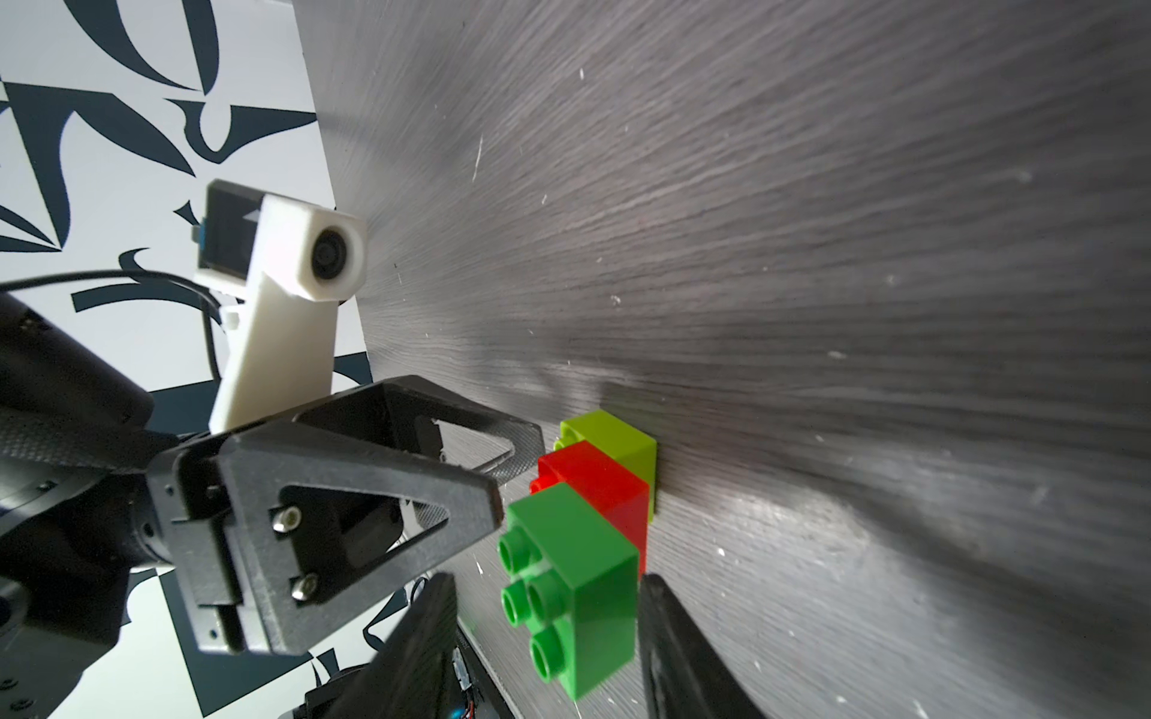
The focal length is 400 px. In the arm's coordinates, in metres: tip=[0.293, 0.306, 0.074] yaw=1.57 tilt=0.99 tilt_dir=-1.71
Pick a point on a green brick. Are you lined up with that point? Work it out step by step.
Green brick: pixel (569, 560)
Where the gripper would land if it went straight down: (557, 592)
Error right in the picture ≈ 0.003 m
Error up in the picture ≈ 0.010 m
Picture right, in the arm's axes = (cos(yaw), sin(yaw)) = (cos(1.57), sin(1.57)) = (0.001, 1.000)
Picture up, in the arm's axes = (-sin(yaw), cos(yaw)) = (-1.000, 0.001)
Move = error right × picture right + error up × picture up = 0.003 × (0.001, 1.000) + 0.010 × (-1.000, 0.001) = (-0.010, 0.003) m
New position = tip + move = (0.293, 0.306) + (-0.010, 0.003) = (0.283, 0.309) m
Distance to move = √((-0.010)² + 0.003²) = 0.010 m
Lined up (within 0.02 m)? 0.010 < 0.02, so yes
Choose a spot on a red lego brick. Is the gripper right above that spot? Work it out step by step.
Red lego brick: pixel (609, 488)
Where the gripper would land if it went straight down: (557, 592)
Error right in the picture ≈ -0.014 m, ignoring height (the point only appears right of the landing spot because of the viewpoint)
Error up in the picture ≈ 0.008 m
Picture right, in the arm's axes = (cos(yaw), sin(yaw)) = (cos(1.57), sin(1.57)) = (0.001, 1.000)
Picture up, in the arm's axes = (-sin(yaw), cos(yaw)) = (-1.000, 0.001)
Move = error right × picture right + error up × picture up = -0.014 × (0.001, 1.000) + 0.008 × (-1.000, 0.001) = (-0.008, -0.014) m
New position = tip + move = (0.293, 0.306) + (-0.008, -0.014) = (0.285, 0.292) m
Distance to move = √((-0.008)² + (-0.014)²) = 0.016 m
Lined up (within 0.02 m)? 0.016 < 0.02, so yes
